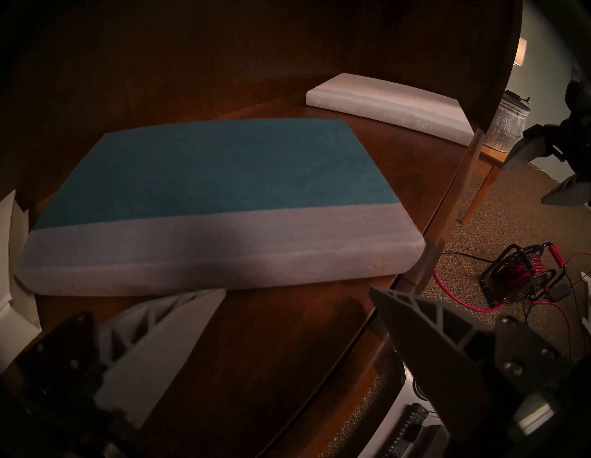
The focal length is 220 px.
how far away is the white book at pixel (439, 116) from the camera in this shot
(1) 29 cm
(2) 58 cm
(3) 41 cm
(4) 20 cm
1
